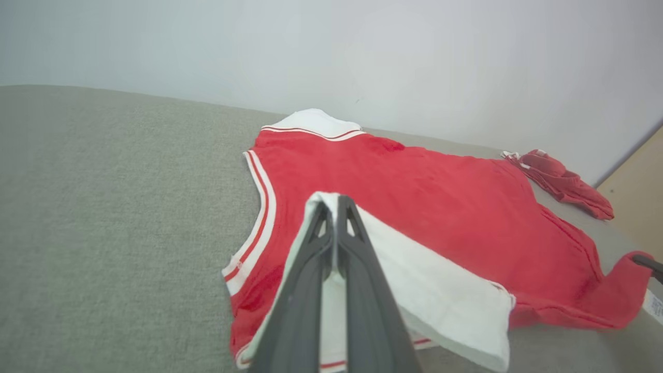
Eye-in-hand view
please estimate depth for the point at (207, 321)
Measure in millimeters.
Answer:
Around 160 mm
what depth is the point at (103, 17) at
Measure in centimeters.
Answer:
Around 40.1 cm
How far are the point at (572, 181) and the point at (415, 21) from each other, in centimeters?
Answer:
Around 44.0 cm
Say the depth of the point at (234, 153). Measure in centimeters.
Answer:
Around 28.5 cm
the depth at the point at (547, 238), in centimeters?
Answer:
Around 32.9 cm
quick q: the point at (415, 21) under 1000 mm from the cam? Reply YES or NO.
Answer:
YES
